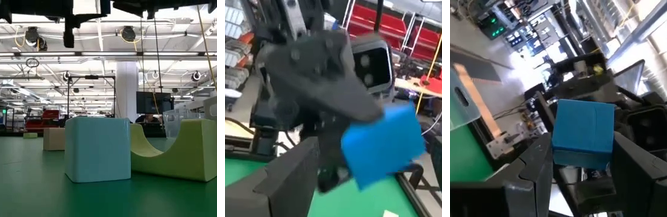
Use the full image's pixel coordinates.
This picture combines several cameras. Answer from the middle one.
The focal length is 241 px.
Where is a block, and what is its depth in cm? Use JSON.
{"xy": [383, 146], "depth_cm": 11.2}
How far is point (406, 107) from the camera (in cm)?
11.5
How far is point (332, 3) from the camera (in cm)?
16.4
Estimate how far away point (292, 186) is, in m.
0.07
